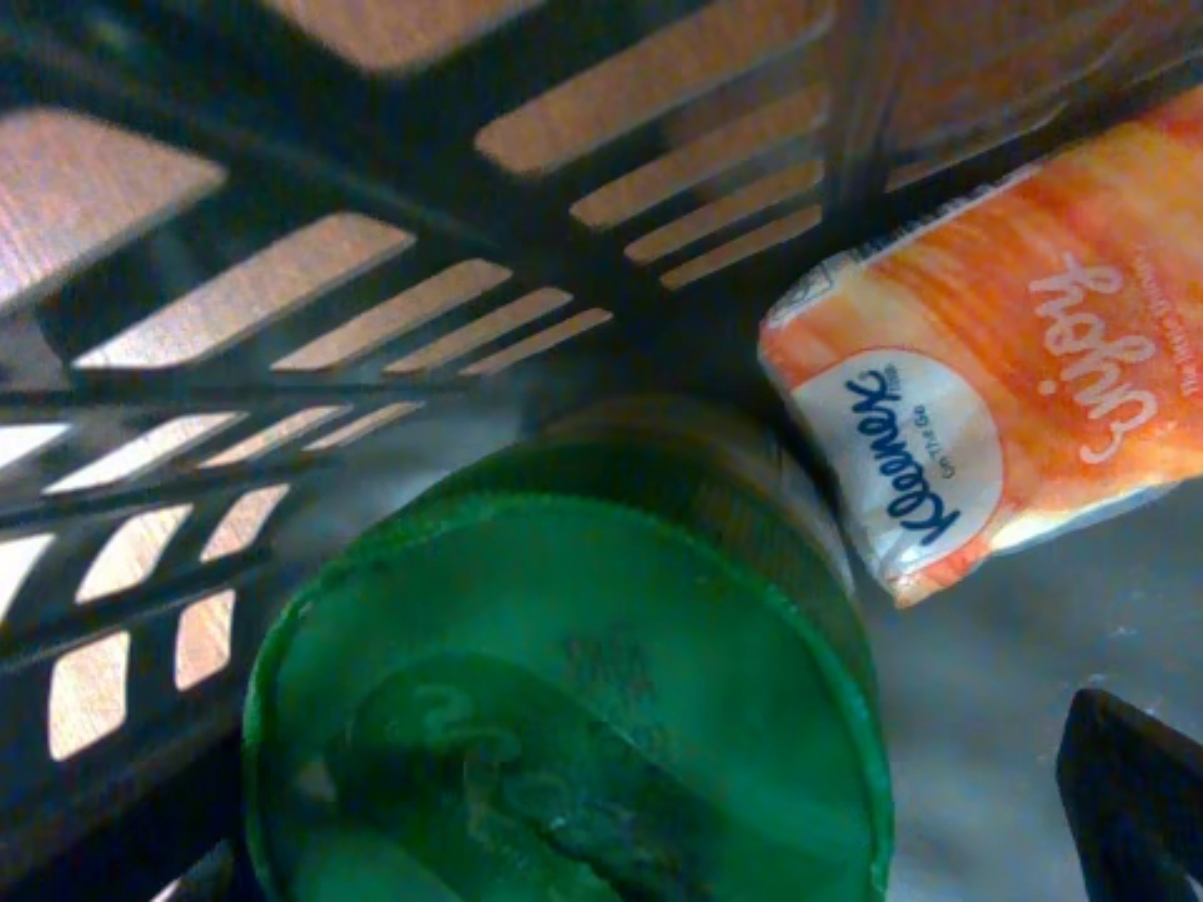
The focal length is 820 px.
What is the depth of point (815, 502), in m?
0.125
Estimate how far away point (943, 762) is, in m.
0.162
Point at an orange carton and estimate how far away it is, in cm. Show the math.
Pixel: (1068, 349)
Opposite edges: (988, 190), (1129, 497)
Size in the image = √((1129 - 988)² + (497 - 190)²) = 338 px
Real size ≈ 5.0 cm
Depth = focal length × real size / size in the image = 820 × 5.0 / 338 = 12.1 cm
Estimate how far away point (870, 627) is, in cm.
15.8
